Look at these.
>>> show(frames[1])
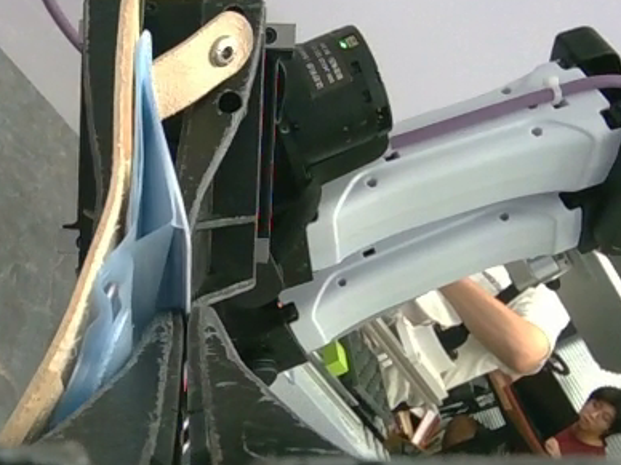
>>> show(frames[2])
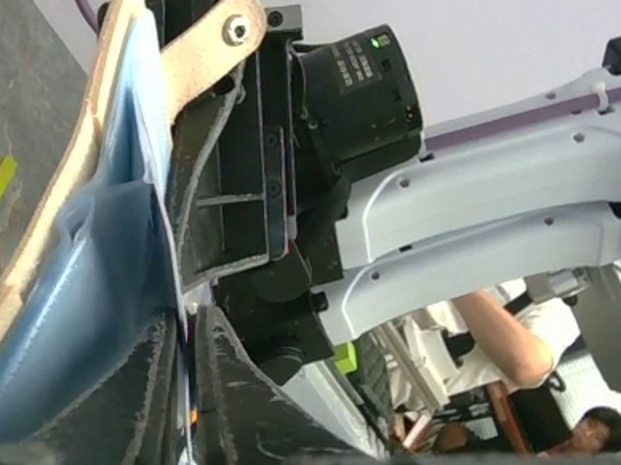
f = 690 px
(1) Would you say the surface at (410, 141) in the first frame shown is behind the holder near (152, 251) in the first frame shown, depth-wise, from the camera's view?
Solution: yes
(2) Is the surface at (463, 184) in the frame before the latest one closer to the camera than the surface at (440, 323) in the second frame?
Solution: yes
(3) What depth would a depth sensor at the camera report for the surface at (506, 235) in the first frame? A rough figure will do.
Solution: 46 centimeters
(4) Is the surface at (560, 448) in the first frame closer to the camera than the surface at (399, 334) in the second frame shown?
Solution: no
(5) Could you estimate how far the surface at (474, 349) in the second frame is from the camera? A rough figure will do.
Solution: 152 centimeters
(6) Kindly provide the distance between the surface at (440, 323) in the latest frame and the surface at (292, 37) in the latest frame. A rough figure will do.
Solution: 126 centimeters
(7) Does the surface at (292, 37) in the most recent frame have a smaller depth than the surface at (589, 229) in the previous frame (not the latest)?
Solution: yes
